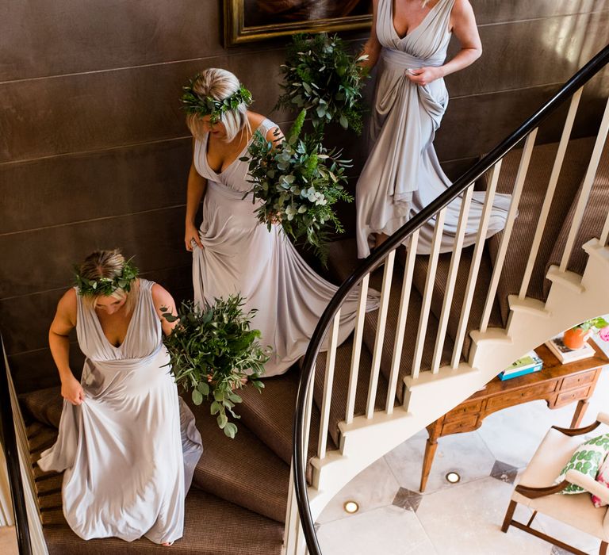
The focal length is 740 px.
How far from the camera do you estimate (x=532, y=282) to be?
346cm

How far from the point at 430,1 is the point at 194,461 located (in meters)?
2.57

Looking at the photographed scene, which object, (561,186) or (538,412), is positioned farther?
(538,412)

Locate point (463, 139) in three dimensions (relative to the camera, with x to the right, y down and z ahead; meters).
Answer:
(0.97, -0.84, 4.51)

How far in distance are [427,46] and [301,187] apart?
38.8 inches

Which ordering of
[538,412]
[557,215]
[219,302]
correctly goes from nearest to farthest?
1. [219,302]
2. [557,215]
3. [538,412]

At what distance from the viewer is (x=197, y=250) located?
3859 mm

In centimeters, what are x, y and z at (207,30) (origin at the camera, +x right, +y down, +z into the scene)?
(-47, -120, 359)

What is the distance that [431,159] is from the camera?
13.1 feet

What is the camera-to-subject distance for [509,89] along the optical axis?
440cm

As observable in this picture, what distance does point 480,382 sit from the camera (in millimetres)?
3617

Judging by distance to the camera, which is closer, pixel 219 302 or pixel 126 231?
pixel 219 302

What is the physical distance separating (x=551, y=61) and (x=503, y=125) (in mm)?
453

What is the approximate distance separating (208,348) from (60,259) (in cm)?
145

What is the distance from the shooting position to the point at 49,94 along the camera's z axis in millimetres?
3494

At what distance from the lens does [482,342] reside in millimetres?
3438

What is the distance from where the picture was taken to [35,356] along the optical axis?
14.4 feet

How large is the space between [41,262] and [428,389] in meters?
2.16

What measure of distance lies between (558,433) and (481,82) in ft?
7.50

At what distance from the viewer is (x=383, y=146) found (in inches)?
149

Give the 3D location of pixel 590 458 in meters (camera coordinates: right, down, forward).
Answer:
(1.69, 1.07, 4.38)

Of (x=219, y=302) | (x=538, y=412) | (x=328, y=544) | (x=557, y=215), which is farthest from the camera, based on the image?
(x=538, y=412)

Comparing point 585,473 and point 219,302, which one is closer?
point 219,302
